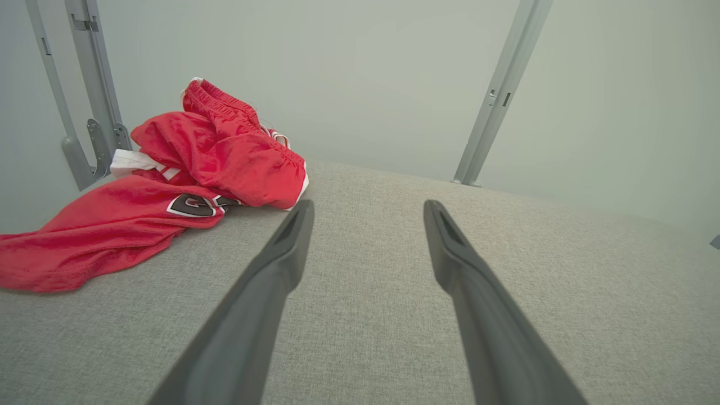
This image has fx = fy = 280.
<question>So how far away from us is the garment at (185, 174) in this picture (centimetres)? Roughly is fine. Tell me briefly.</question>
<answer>Looking through the camera, the garment at (185, 174) is about 29 cm away.</answer>
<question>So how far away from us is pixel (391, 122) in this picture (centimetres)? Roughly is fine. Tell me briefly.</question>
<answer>Looking through the camera, pixel (391, 122) is about 72 cm away.</answer>
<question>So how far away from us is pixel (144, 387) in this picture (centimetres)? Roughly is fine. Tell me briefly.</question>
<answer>Looking through the camera, pixel (144, 387) is about 16 cm away.</answer>
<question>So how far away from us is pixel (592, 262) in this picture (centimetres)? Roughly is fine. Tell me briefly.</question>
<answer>Looking through the camera, pixel (592, 262) is about 34 cm away.</answer>
